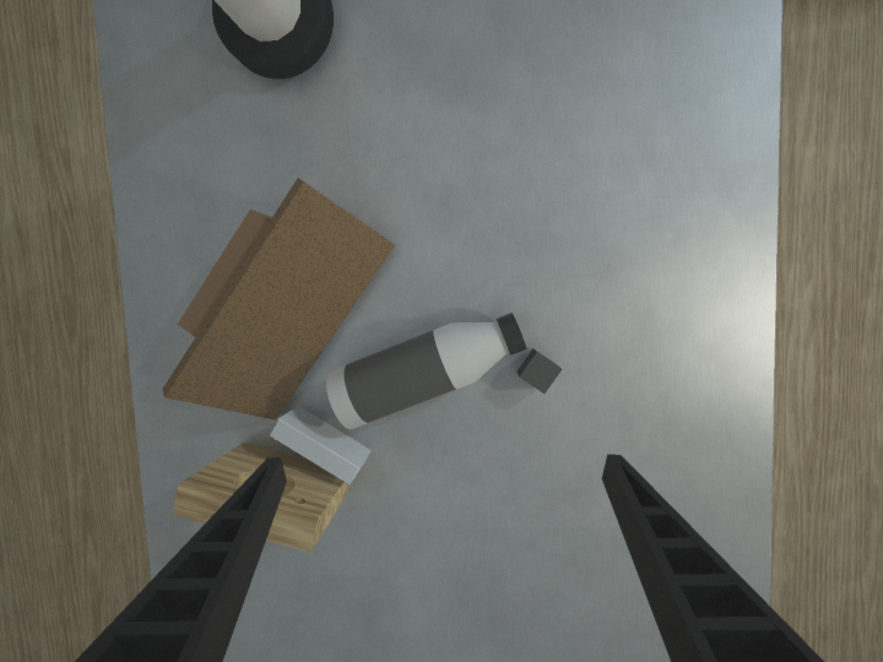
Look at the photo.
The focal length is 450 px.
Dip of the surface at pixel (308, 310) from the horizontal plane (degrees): 49
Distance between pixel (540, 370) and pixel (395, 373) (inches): 4.3
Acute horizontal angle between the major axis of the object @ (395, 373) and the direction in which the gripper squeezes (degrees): 21
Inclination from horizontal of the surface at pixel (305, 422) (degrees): 90
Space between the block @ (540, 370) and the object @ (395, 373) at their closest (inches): 0.3
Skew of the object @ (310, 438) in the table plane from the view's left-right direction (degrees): 31
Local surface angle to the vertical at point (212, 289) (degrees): 90
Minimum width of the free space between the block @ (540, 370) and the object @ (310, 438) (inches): 5.5
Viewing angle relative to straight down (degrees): 7
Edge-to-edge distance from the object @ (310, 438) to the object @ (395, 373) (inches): 0.7
